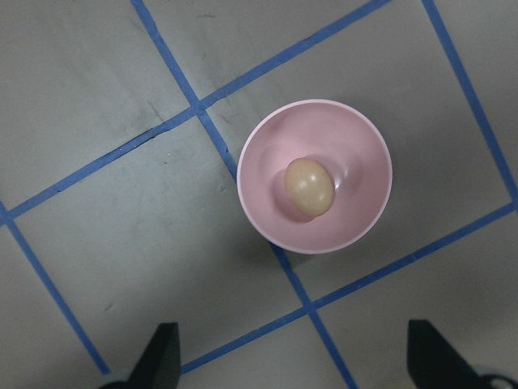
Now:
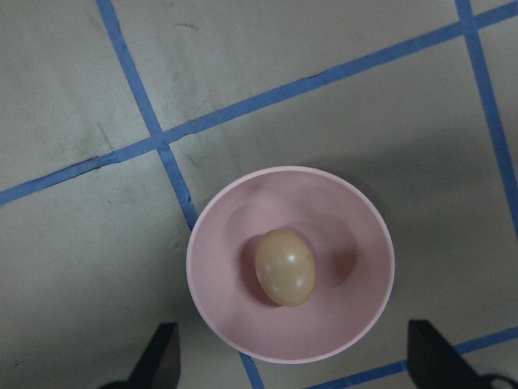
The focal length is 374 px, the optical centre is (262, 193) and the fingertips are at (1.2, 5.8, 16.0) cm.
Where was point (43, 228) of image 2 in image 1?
[116, 192]
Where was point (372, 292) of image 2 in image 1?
[377, 190]
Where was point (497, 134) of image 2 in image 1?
[454, 60]
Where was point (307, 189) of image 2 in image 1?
[317, 123]
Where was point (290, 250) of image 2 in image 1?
[311, 171]
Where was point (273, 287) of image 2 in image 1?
[303, 203]
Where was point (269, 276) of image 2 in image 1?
[299, 195]
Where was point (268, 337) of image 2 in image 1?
[304, 240]
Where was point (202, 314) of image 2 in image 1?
[255, 226]
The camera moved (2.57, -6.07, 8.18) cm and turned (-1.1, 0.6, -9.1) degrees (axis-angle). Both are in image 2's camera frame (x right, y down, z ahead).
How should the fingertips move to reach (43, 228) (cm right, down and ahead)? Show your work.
Match in image 1: (116, 192)
Lens distortion: small
With the camera's turn undone = (116, 192) rotated by (1.1, -0.6, 9.1) degrees = (114, 161)
Shift in x = 114 - 43 = 71 px
Pixels from centre = 114 - 262 = -148 px
Depth = (focal length * move right - pixels from centre * move ahead) / shift = (374 * 2.57 - (-148) * 8.18) / 71 = (961.18 - (-1210.64)) / 71 = 2171.82 / 71 = 30.6 cm
Right of the camera = (x - centre x) * depth / focal length = (43 - 262) * 30.6 / 374 = -17.9 cm
Down from the camera = (y - centre y) * depth / focal length = (228 - 193) * 30.6 / 374 = 2.9 cm
From the fingertips = (right, down, depth) - fingertips = (-17.9, 2.9, 30.6) - (1.2, 5.8, 16.0) = (-19.1, -2.9, 14.6) cm
Between the fingers? no
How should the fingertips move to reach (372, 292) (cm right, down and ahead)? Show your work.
Match in image 1: (377, 190)
Lens distortion: small
With the camera's turn undone = (377, 190) rotated by (1.1, -0.6, 9.1) degrees = (372, 201)
Shift in y = 201 - 292 = -91 px
Pixels from centre = 201 - 193 = 8 px
Depth = (focal length * move down - pixels from centre * move ahead) / shift = (374 * (-6.07) - 8 * 8.18) / (-91) = (-2270.18 - 65.44) / (-91) = -2335.62 / (-91) = 25.7 cm
Right of the camera = (x - centre x) * depth / focal length = (372 - 262) * 25.7 / 374 = 7.6 cm
Down from the camera = (y - centre y) * depth / focal length = (292 - 193) * 25.7 / 374 = 6.8 cm
From the fingertips = (right, down, depth) - fingertips = (7.6, 6.8, 25.7) - (1.2, 5.8, 16.0) = (6.4, 1.0, 9.7) cm
Between the fingers? no
